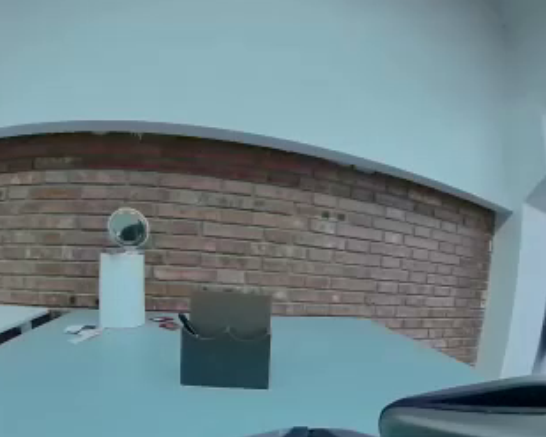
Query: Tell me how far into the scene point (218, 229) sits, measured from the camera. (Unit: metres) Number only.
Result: 1.001
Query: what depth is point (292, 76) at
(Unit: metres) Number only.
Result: 1.001
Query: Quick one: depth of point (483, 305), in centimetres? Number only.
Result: 120.9
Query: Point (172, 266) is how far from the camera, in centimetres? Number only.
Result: 94.9
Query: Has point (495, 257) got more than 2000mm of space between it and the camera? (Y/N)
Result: N
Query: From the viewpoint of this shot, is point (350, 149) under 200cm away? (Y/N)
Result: Y
